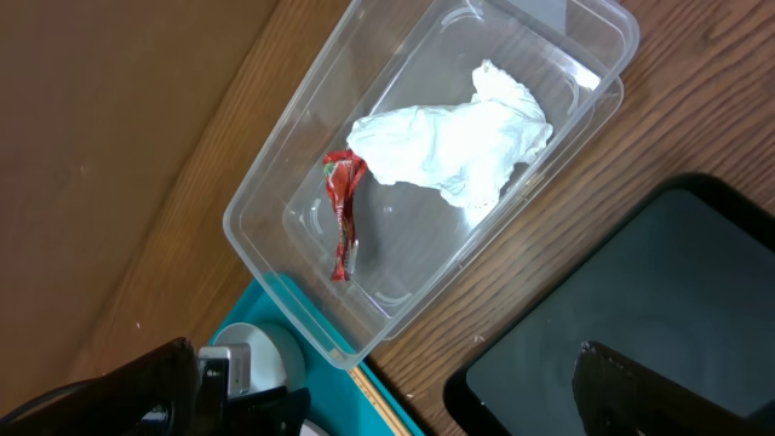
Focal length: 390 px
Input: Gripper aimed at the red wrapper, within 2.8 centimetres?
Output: No
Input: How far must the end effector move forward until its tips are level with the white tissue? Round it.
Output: 26 centimetres
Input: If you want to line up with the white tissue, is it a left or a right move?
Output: Right
